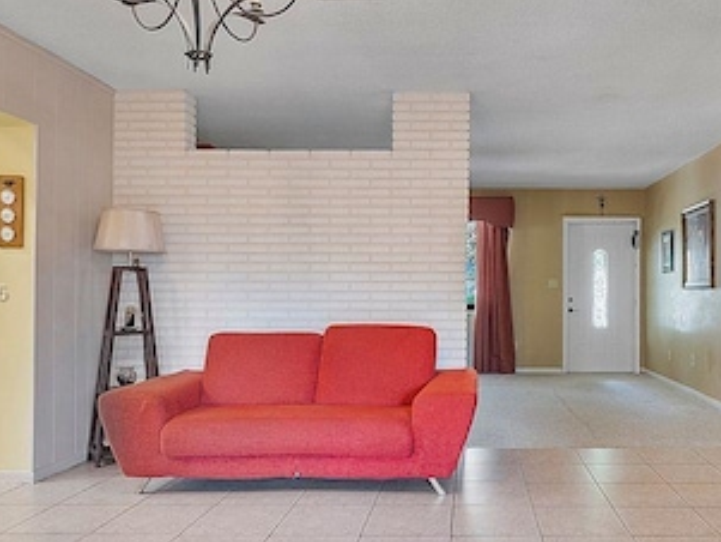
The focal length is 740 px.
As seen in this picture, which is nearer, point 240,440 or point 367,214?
point 240,440

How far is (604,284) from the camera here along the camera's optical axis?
9146mm

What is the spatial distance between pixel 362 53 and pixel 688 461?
309 centimetres

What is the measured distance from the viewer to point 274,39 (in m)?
4.03

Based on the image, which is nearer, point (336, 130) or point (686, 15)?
point (686, 15)

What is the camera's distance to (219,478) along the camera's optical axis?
162 inches

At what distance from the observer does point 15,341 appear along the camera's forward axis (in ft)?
14.6

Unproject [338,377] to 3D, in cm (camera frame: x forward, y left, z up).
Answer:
(441, 11, -63)

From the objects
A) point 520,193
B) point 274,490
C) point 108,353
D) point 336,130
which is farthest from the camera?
point 520,193

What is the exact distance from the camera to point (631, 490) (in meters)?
3.70

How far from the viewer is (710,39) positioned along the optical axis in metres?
3.65

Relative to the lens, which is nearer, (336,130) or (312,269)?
(312,269)

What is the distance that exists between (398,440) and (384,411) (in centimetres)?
25

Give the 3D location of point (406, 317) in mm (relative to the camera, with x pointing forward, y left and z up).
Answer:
(4895, -319, -311)

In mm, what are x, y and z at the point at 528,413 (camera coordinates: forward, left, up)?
(6232, -1461, -1234)

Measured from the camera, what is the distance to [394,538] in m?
3.15

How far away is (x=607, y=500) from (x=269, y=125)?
3.99m

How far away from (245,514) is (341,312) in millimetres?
1682

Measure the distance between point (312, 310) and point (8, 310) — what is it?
1.71 metres

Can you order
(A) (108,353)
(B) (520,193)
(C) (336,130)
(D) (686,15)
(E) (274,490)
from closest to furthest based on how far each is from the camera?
1. (D) (686,15)
2. (E) (274,490)
3. (A) (108,353)
4. (C) (336,130)
5. (B) (520,193)

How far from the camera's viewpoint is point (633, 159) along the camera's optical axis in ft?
23.4

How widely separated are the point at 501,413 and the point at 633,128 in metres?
2.63

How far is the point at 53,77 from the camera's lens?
4650 mm
